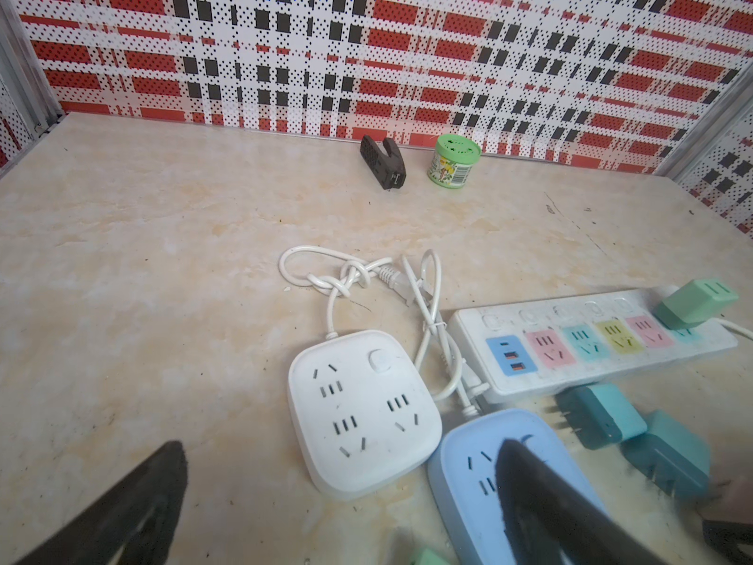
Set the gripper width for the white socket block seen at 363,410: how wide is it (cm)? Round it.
10 cm.
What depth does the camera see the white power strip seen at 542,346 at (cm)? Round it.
28 cm.
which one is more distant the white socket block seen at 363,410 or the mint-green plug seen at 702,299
The mint-green plug.
